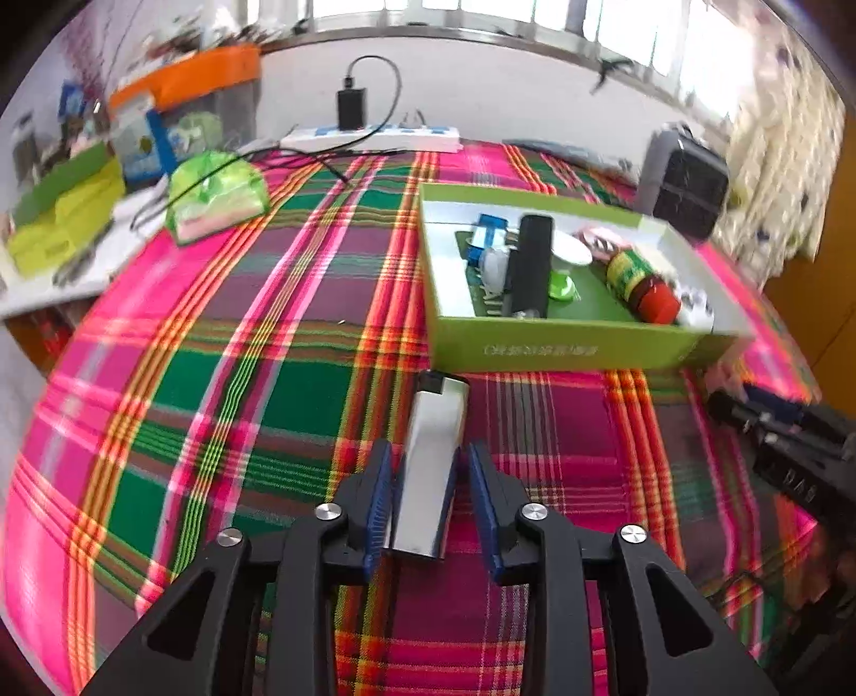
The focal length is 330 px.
Q: Give me the width of the silver lighter near (433, 460), please. Reply in plain English.
A: A grasp on the silver lighter near (433, 460) requires a jaw opening of about 21 mm.
Q: How far is the green box near (566, 348) from where the picture was taken? Reply in plain English.
A: In this image, the depth of the green box near (566, 348) is roughly 142 mm.
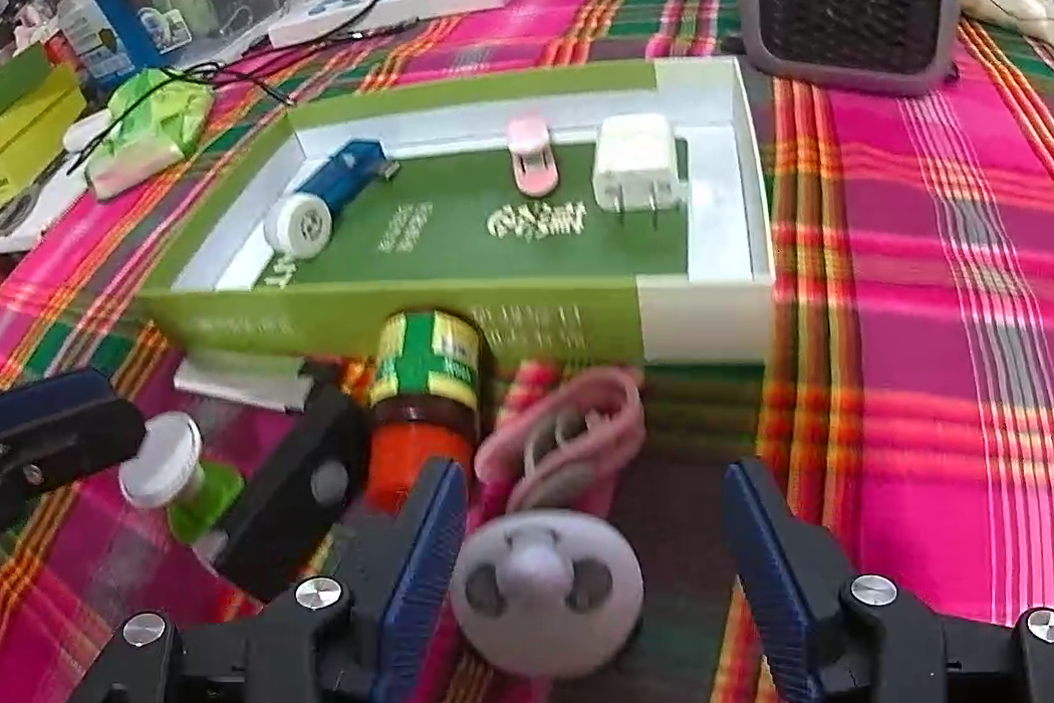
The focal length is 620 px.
Q: Give me the width of the white charger plug near (639, 166), please. Reply in plain English.
A: A grasp on the white charger plug near (639, 166) requires a jaw opening of about 33 mm.
Q: How far is the white charger plug near (639, 166) from where the picture was taken? Reply in plain English.
A: In this image, the depth of the white charger plug near (639, 166) is roughly 229 mm.
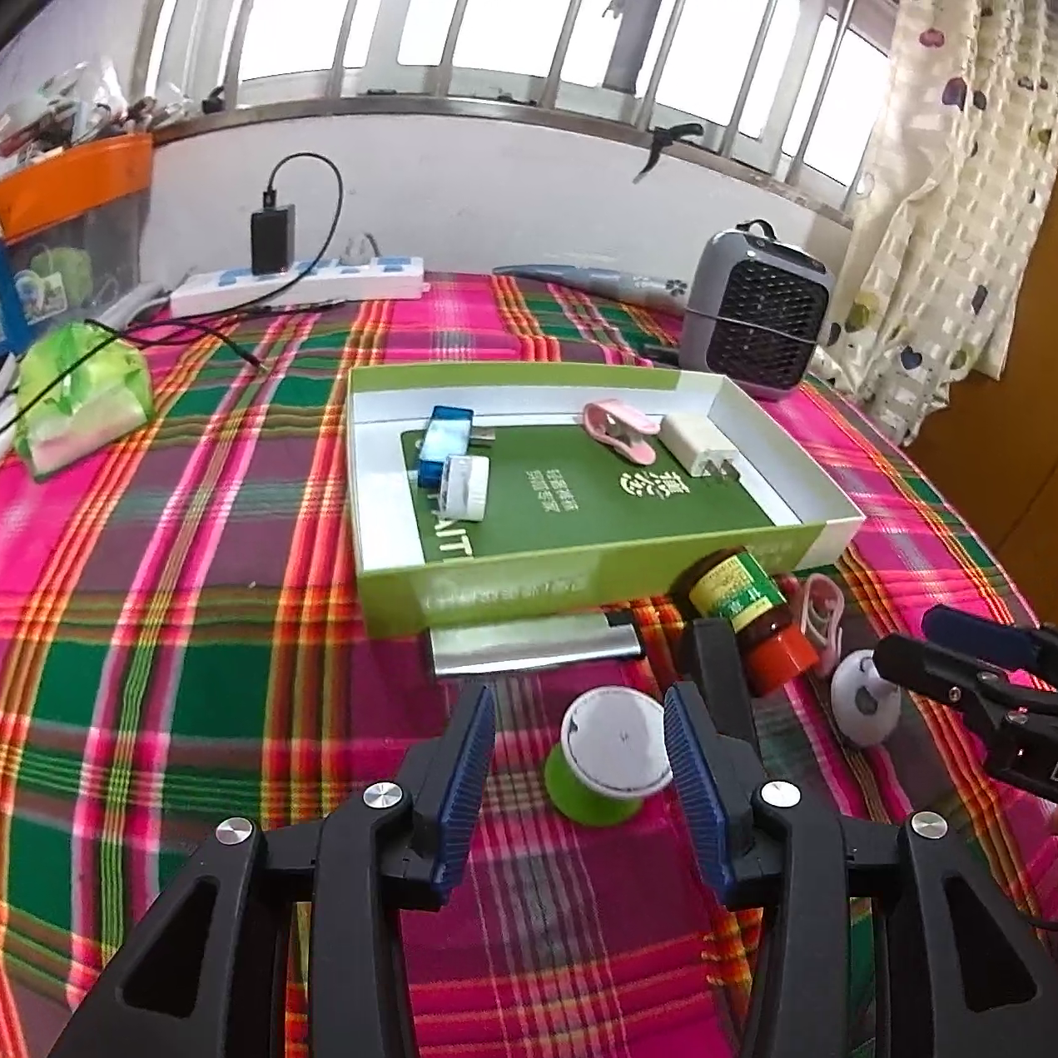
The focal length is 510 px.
Q: Give me the width of the flat silver case near (532, 648), please. Reply in plain English.
A: A grasp on the flat silver case near (532, 648) requires a jaw opening of about 19 mm.
Q: How far is the small white jar near (467, 486) from where the picture was taken? Reply in plain English.
A: In this image, the depth of the small white jar near (467, 486) is roughly 200 mm.
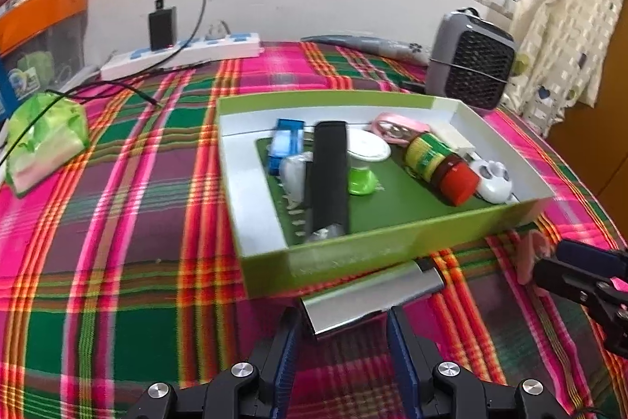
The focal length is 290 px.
Q: Give me the width of the flat silver metal case near (370, 297), please. Reply in plain English.
A: A grasp on the flat silver metal case near (370, 297) requires a jaw opening of about 18 mm.
Q: How far is the flat silver metal case near (370, 297) from where the picture was taken? Reply in plain English.
A: In this image, the depth of the flat silver metal case near (370, 297) is roughly 131 mm.
